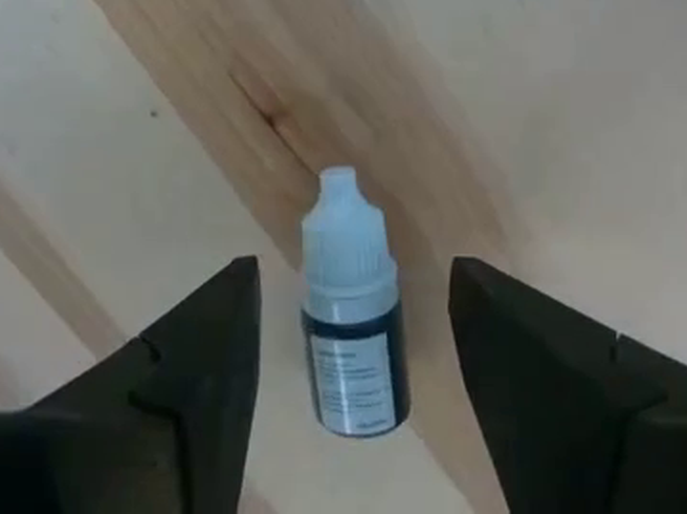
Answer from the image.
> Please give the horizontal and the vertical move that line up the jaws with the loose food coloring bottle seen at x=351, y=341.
left 1 millimetre, down 11 millimetres
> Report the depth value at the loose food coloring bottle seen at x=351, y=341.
about 110 millimetres
